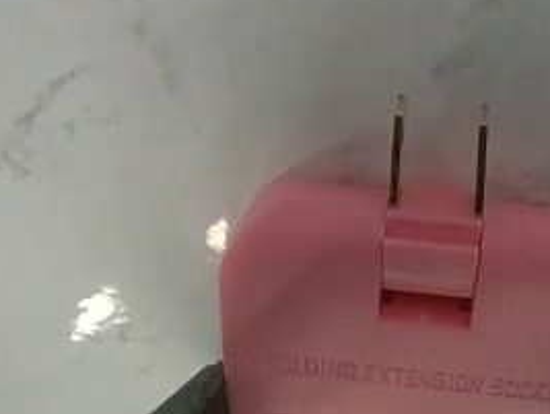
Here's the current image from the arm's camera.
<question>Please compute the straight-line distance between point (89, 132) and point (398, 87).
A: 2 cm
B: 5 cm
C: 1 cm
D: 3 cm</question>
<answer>B</answer>
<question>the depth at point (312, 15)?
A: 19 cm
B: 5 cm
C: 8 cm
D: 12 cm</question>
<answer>D</answer>
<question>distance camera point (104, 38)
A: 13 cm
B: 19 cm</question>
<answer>A</answer>
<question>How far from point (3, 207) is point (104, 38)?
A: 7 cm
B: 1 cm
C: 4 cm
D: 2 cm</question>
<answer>C</answer>
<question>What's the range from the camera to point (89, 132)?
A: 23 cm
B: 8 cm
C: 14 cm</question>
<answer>C</answer>
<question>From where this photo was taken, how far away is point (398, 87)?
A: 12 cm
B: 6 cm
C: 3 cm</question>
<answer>A</answer>
